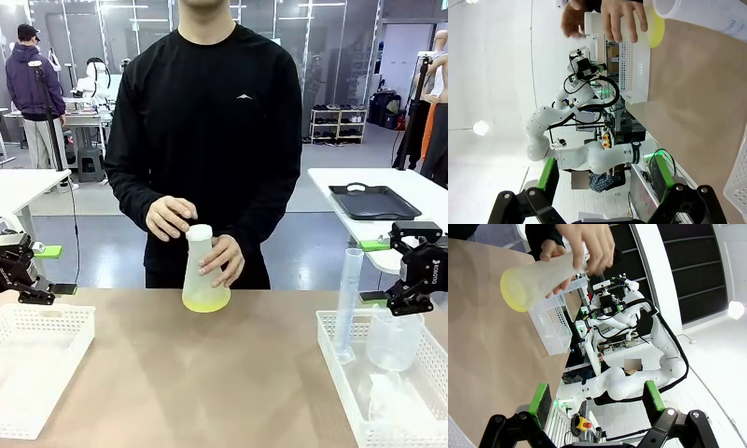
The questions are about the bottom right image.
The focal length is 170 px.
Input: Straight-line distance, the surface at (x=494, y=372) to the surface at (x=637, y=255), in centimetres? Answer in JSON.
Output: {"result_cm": 470.6}
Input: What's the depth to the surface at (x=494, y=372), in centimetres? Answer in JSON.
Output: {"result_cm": 33.4}
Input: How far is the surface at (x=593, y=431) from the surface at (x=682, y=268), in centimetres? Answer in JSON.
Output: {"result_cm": 478.3}
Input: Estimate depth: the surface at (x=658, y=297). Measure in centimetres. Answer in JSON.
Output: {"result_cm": 438.9}
